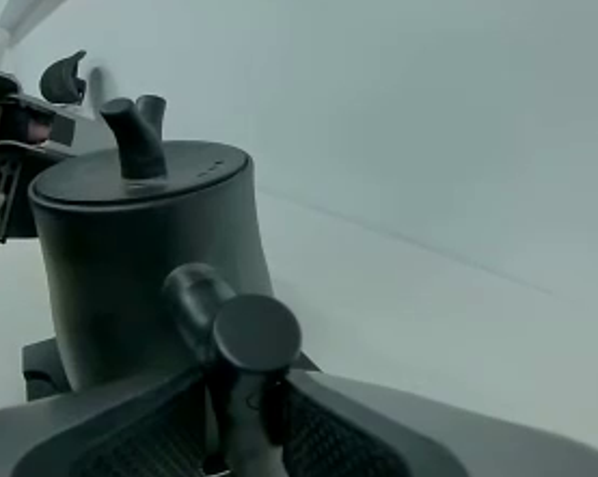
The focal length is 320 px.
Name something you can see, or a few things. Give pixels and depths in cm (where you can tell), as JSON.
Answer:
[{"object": "small upright knob", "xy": [137, 128]}, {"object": "dark rod-shaped handle", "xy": [266, 465], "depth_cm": 10.8}]

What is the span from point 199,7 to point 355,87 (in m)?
0.399

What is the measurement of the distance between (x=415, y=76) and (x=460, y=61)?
2.39 inches

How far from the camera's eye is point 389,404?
85 millimetres

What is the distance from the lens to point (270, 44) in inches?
19.58

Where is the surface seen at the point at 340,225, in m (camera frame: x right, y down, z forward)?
(0.066, -0.020, 0.525)

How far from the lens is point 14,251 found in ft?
1.301

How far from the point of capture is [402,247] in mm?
469

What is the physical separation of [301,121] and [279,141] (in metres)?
0.063

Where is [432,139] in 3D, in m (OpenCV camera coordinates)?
(0.177, -0.127, 0.407)

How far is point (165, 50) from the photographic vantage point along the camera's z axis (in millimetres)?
673

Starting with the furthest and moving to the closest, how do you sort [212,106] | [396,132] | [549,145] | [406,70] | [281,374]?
[212,106], [396,132], [406,70], [549,145], [281,374]

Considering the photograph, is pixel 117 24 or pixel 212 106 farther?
pixel 117 24

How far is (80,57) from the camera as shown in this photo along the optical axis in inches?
32.35

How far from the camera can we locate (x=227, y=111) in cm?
62.0

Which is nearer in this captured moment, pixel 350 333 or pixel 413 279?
pixel 350 333

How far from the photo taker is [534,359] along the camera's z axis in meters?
0.300

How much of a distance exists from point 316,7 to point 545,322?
520 mm
